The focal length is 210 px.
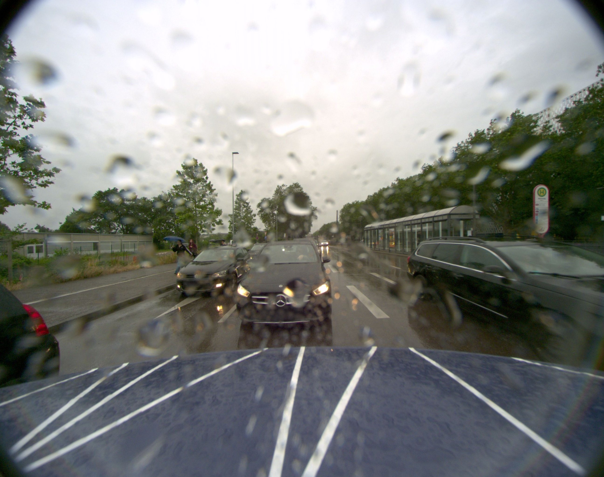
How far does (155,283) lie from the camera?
821cm

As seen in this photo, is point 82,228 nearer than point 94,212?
No

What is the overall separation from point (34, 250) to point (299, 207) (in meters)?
51.2

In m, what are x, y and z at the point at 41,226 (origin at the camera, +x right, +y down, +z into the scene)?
(-75.63, -4.13, 61.36)

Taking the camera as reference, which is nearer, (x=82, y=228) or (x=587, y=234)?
(x=587, y=234)

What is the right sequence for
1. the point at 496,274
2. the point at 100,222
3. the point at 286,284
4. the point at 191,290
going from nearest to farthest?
1. the point at 286,284
2. the point at 496,274
3. the point at 191,290
4. the point at 100,222

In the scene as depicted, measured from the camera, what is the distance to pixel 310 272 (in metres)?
4.41

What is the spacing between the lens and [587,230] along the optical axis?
34.7 m

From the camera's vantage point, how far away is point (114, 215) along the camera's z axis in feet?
180

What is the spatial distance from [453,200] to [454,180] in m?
11.0

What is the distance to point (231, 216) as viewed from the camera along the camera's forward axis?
30698mm

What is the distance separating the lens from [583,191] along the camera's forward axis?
25333 millimetres

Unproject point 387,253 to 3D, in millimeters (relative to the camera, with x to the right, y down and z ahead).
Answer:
(7774, 1181, 19637)

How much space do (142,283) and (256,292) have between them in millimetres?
7288

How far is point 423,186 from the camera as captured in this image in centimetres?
3632

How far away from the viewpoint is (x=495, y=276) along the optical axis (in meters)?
4.06

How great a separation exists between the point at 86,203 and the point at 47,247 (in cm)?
2801

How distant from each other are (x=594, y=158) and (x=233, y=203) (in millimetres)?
36857

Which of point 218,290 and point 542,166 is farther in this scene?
point 542,166

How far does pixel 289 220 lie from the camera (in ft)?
209

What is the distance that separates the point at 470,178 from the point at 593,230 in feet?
86.8

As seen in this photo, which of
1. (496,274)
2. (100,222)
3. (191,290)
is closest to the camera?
(496,274)

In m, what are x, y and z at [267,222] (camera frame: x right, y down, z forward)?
(-10.07, -5.35, 60.45)
